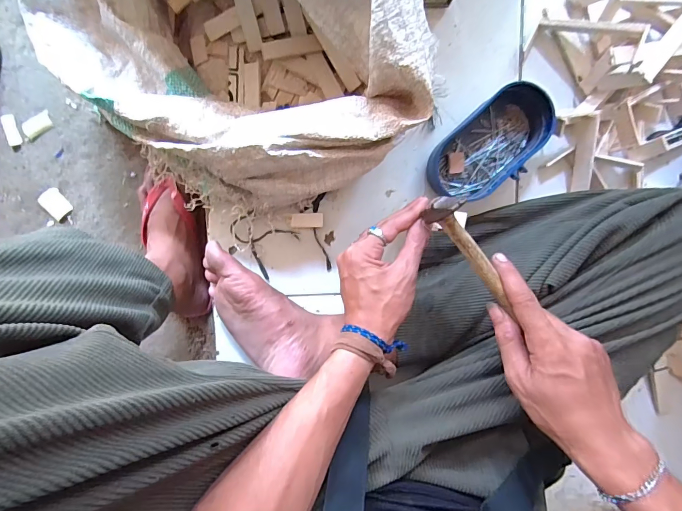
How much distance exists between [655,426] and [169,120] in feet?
2.408

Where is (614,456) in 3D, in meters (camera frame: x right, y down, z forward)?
(0.210, 0.156, 0.305)

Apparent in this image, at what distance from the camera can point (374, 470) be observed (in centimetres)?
33.7

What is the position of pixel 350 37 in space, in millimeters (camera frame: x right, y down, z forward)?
(7, -197, 361)

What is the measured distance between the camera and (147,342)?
60.6 centimetres

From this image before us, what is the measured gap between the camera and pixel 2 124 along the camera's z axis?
0.562 m

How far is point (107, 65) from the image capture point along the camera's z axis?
1.389 feet

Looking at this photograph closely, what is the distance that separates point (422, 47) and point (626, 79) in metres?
0.293

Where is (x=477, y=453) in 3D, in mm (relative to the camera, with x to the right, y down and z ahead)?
(135, 198, 385)

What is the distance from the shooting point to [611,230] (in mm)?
399

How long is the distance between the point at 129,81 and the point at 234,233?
20.4cm

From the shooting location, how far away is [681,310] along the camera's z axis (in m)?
0.401

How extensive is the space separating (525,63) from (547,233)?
22.5cm

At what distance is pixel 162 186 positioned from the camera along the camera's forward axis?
531 mm

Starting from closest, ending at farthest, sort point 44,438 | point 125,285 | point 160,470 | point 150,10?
1. point 44,438
2. point 160,470
3. point 125,285
4. point 150,10

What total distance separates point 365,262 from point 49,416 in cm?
26.1

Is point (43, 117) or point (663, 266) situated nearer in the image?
point (663, 266)

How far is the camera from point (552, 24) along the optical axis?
48.1cm

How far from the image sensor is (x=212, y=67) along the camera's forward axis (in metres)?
0.463

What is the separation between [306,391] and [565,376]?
0.690ft

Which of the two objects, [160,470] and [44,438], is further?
[160,470]

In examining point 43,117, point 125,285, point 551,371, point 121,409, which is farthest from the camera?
point 43,117

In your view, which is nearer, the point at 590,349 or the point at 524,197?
the point at 590,349
